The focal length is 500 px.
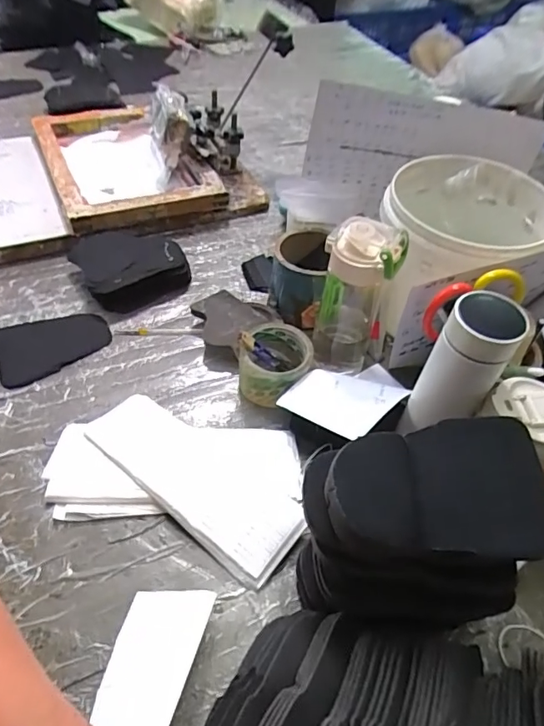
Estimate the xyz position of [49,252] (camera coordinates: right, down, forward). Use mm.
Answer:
(-343, -170, 768)

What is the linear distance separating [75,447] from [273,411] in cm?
23.5

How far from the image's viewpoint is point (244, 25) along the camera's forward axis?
4.200ft

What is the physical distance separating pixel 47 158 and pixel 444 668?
932mm

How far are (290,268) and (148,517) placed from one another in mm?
360

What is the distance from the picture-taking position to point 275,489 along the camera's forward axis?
1.769 feet

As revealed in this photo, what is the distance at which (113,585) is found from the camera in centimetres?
48.3

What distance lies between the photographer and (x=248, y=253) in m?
0.838

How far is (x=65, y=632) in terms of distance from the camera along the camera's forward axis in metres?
0.450

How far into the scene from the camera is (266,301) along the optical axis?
0.748 metres

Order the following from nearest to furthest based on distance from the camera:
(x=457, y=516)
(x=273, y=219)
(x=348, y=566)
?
(x=457, y=516)
(x=348, y=566)
(x=273, y=219)

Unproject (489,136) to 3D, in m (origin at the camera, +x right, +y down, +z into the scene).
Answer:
(0.300, -0.313, 0.689)

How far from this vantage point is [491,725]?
360mm

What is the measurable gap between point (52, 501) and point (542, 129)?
2.513ft

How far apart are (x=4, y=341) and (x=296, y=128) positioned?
0.816 metres

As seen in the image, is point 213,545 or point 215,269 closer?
point 213,545

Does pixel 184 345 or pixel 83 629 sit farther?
pixel 184 345

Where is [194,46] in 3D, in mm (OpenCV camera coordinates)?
(-198, -813, 1280)

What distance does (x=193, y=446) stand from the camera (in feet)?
1.879

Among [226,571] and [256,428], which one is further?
[256,428]

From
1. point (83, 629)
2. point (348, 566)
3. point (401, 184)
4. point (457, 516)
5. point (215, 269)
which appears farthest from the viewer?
point (215, 269)

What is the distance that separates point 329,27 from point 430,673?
1683 millimetres

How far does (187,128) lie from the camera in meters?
0.812
